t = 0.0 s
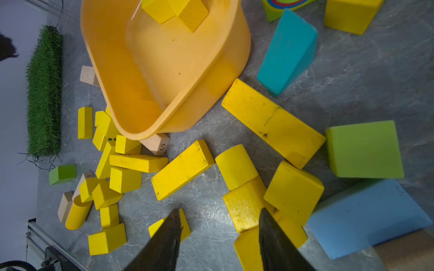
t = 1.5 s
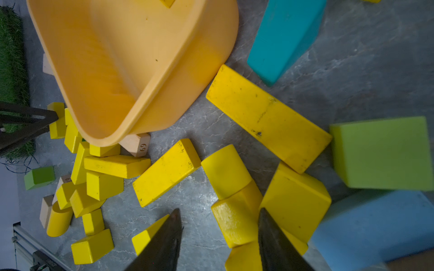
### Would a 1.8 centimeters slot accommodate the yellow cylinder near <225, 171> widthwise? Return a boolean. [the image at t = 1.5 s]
False

